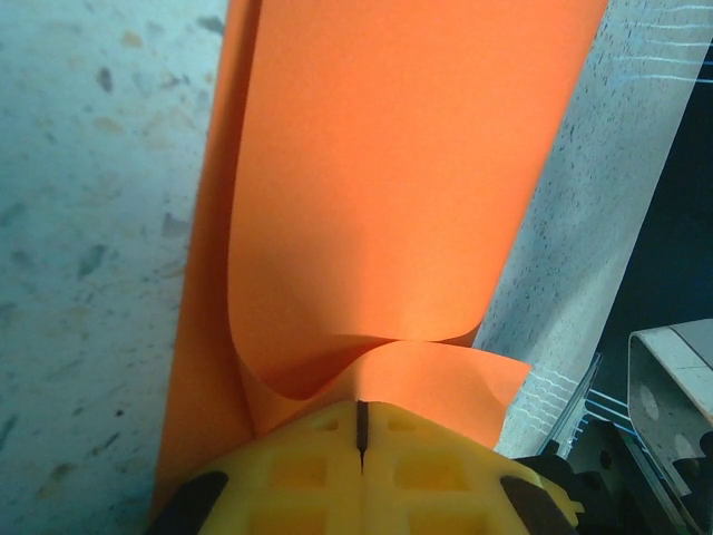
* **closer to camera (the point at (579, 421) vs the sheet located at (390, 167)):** The sheet located at (390, 167).
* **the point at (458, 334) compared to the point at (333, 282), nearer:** The point at (333, 282).
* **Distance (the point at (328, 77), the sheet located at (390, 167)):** 22 mm.
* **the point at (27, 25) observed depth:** 34 mm.
